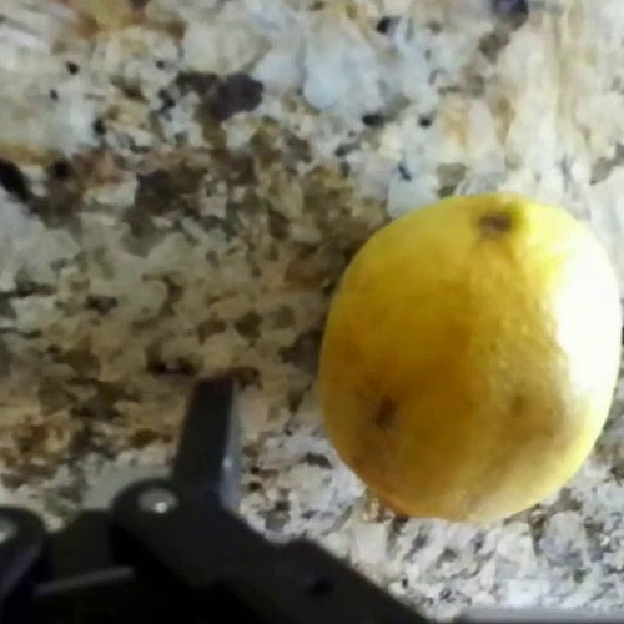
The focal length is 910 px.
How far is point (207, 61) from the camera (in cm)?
17.9
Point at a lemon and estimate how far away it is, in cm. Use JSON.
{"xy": [472, 356], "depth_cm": 16.2}
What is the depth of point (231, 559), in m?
0.098
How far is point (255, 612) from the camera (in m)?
0.088
